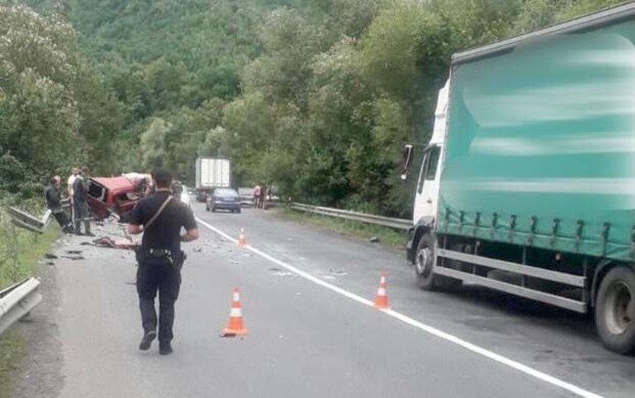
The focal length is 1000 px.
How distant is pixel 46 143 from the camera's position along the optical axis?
37562 millimetres

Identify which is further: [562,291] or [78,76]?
[78,76]

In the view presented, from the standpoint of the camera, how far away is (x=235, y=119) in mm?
75062

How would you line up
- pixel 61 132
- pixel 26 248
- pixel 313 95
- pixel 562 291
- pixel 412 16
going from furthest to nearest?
pixel 313 95 → pixel 61 132 → pixel 412 16 → pixel 26 248 → pixel 562 291

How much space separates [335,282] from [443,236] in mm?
2418

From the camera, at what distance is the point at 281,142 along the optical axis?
52438 mm

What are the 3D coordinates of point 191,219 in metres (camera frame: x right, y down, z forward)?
(-1.27, 0.21, 10.14)

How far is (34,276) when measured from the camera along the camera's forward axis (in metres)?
16.2

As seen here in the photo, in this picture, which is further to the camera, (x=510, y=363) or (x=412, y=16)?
(x=412, y=16)

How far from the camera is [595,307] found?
38.7ft

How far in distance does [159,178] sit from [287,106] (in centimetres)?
4225

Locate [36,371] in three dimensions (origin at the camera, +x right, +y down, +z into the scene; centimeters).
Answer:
(-263, 161, 941)

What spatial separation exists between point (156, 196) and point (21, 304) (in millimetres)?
1958

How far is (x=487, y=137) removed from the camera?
15062 mm

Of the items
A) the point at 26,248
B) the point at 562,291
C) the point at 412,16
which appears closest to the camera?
the point at 562,291

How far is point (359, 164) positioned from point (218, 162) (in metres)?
29.4

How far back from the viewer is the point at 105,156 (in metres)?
70.5

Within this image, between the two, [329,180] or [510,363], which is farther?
[329,180]

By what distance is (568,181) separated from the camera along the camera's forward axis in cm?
1238

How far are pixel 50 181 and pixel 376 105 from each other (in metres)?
12.8

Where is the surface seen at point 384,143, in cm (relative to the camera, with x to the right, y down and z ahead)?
(239, -198, 3588)

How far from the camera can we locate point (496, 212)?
47.4 feet

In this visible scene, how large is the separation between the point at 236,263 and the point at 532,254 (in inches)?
347
